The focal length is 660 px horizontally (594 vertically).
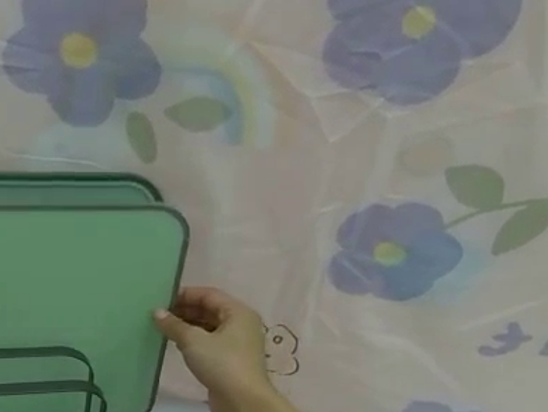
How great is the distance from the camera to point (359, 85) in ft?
1.67

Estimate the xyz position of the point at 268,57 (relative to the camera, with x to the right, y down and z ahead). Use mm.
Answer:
(-8, -112, 501)

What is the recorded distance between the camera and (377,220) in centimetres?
57.5

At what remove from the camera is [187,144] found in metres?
0.54

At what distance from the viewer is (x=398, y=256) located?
59.7 cm

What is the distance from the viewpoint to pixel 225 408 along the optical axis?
437 millimetres

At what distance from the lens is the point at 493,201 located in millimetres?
576

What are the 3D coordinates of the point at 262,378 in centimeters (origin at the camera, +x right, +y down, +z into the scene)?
(-0.5, 12.8, 45.0)

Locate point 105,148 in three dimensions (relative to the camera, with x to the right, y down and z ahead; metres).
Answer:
(-0.133, -0.054, 0.535)

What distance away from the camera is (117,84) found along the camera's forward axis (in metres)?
0.51

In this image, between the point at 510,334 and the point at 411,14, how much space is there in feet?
1.09

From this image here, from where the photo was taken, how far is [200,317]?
536 mm

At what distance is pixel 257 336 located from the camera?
487 millimetres
